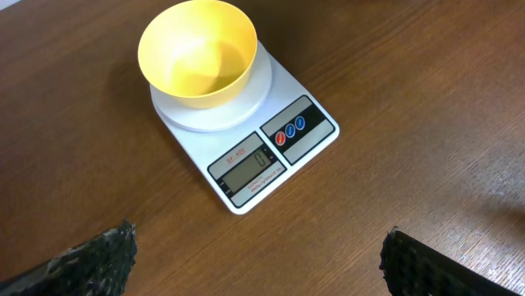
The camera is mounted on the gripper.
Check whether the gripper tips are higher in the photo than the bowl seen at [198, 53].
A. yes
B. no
B. no
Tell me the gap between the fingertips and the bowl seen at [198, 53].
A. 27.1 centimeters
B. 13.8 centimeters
A. 27.1 centimeters
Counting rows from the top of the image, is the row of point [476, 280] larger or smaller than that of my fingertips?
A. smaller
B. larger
B. larger
